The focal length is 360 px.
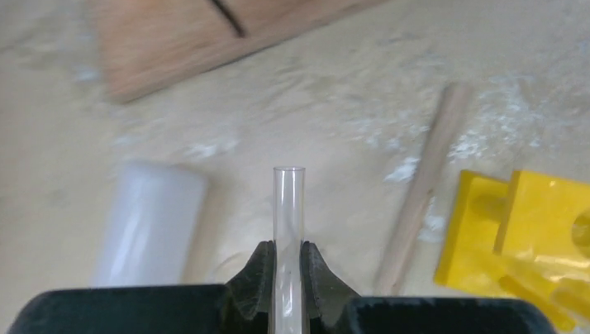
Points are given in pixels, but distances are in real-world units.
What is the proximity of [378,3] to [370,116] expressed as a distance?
83 millimetres

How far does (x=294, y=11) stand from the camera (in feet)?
0.845

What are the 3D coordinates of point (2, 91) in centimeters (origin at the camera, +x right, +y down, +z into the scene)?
(-27.1, -7.0, 32.7)

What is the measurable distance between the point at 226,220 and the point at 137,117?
4.51 inches

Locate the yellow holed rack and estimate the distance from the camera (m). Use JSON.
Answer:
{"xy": [550, 240], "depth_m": 0.148}

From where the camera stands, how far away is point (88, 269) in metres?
0.299

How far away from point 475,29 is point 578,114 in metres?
0.086

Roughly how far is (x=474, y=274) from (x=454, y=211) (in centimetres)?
4.1

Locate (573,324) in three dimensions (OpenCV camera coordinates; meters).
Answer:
(0.172, 0.097, 0.219)

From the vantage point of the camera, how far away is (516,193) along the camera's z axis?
0.497 feet

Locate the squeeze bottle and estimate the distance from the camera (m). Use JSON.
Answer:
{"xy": [149, 224], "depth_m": 0.231}

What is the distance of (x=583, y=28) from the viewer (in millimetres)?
229

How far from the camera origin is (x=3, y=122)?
325 millimetres

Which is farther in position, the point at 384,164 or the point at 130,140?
the point at 130,140

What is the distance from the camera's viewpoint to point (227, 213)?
10.83 inches

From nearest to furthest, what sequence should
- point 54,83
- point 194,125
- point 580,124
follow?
point 580,124 → point 194,125 → point 54,83

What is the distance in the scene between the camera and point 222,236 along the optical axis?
0.902 feet

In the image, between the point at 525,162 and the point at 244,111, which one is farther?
the point at 244,111

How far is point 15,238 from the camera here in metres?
0.316

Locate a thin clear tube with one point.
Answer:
(287, 207)
